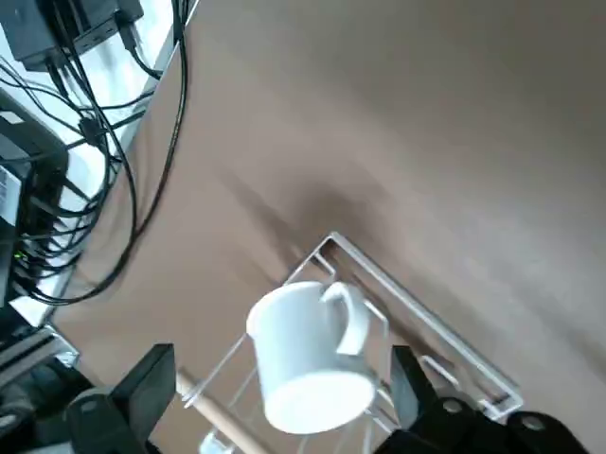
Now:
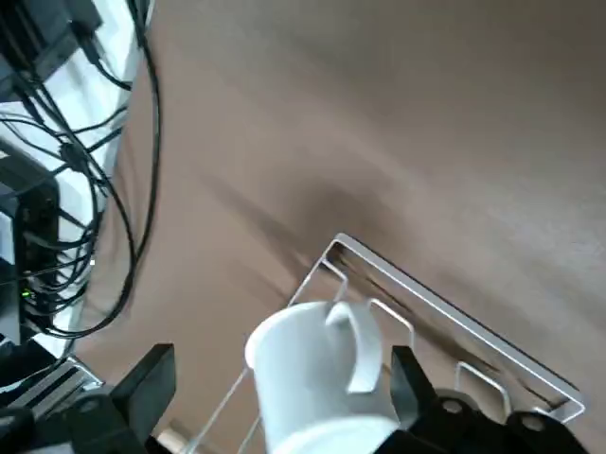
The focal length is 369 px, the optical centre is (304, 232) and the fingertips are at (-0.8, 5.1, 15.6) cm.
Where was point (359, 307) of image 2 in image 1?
[353, 288]
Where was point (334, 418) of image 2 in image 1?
[323, 371]
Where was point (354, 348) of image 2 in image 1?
[346, 318]
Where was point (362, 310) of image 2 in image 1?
[355, 290]
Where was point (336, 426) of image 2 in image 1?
[325, 376]
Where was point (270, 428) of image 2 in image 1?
[265, 379]
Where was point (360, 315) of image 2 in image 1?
[353, 293]
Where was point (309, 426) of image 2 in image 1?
[301, 375]
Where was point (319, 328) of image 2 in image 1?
[315, 303]
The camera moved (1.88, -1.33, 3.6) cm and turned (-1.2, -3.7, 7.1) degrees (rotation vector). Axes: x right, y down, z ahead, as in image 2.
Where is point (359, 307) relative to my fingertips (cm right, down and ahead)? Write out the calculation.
In image 1: (353, 288)
Lens distortion: small
With the camera's turn undone = (353, 288) rotated by (1.2, 3.7, -7.1) degrees = (383, 273)
Shift in y = 273 - 307 = -34 px
Pixels from centre = 273 - 232 = 41 px
Depth = (focal length * move down - pixels from centre * move ahead) / shift = (369 * (-1.33) - 41 * 3.6) / (-34) = (-490.77 - 147.6) / (-34) = -638.37 / (-34) = 18.8 cm
Right of the camera = (x - centre x) * depth / focal length = (359 - 304) * 18.8 / 369 = 2.8 cm
Down from the camera = (y - centre y) * depth / focal length = (307 - 232) * 18.8 / 369 = 3.8 cm
Offset = (right, down, depth) - fingertips = (2.8, 3.8, 18.8) - (-0.8, 5.1, 15.6) = (3.6, -1.3, 3.2) cm
Would the fingertips close on that exact spot? no
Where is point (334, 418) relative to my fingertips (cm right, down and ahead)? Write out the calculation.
In image 1: (323, 371)
Lens distortion: small
With the camera's turn undone = (323, 371) rotated by (1.2, 3.7, -7.1) degrees = (363, 358)
Shift in y = 358 - 418 = -60 px
Pixels from centre = 358 - 232 = 126 px
Depth = (focal length * move down - pixels from centre * move ahead) / shift = (369 * (-1.33) - 126 * 3.6) / (-60) = (-490.77 - 453.6) / (-60) = -944.37 / (-60) = 15.7 cm
Right of the camera = (x - centre x) * depth / focal length = (334 - 304) * 15.7 / 369 = 1.3 cm
Down from the camera = (y - centre y) * depth / focal length = (418 - 232) * 15.7 / 369 = 7.9 cm
Offset = (right, down, depth) - fingertips = (1.3, 7.9, 15.7) - (-0.8, 5.1, 15.6) = (2.1, 2.8, 0.1) cm
Would the fingertips close on that exact spot? no
